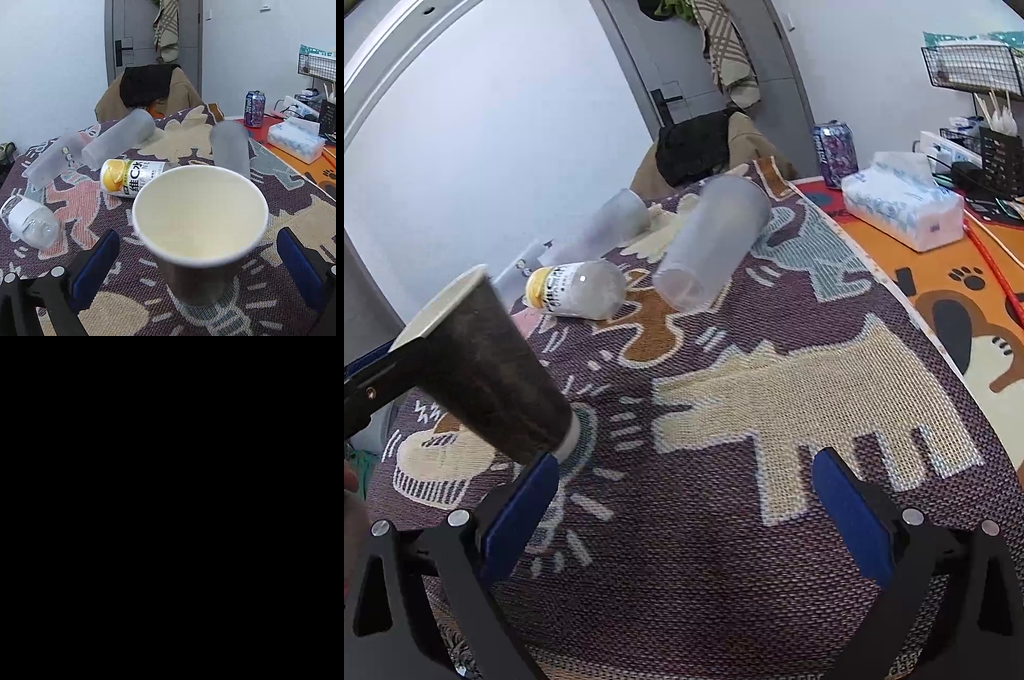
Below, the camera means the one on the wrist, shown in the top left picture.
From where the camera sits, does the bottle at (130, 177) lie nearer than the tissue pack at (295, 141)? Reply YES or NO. YES
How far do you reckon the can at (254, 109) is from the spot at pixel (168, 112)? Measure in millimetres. 513 mm
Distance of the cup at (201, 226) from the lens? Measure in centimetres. 14.6 cm
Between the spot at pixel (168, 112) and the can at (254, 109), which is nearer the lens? the can at (254, 109)
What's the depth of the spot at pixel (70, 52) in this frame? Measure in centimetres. 131.9 cm
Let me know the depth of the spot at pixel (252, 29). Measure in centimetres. 98.4 cm
